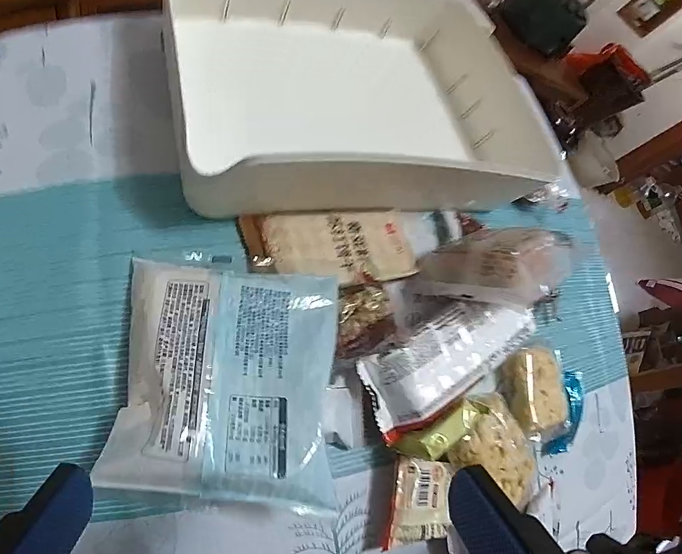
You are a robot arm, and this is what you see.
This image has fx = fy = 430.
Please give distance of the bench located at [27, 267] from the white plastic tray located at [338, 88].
309 mm.
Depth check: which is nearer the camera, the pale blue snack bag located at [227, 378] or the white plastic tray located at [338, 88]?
The pale blue snack bag.
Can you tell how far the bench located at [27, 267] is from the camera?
226 mm.
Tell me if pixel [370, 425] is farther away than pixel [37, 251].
Yes.
